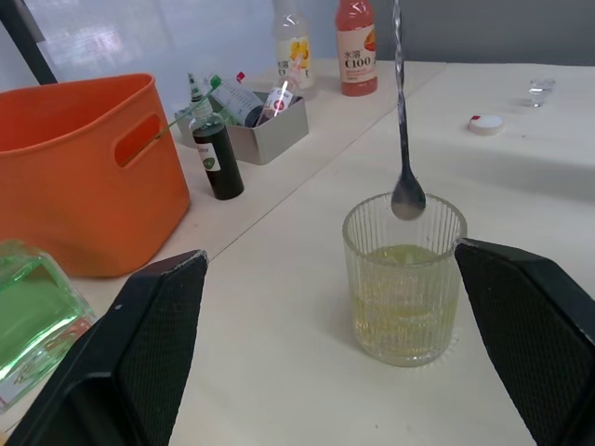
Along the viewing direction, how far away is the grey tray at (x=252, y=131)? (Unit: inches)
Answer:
18.4
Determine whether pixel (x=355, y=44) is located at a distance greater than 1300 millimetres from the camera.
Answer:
No.
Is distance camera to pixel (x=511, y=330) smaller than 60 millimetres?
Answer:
No.
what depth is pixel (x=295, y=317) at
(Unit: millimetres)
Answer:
291
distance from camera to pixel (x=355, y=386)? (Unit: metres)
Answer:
0.240
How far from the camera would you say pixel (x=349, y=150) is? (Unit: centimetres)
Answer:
48.7
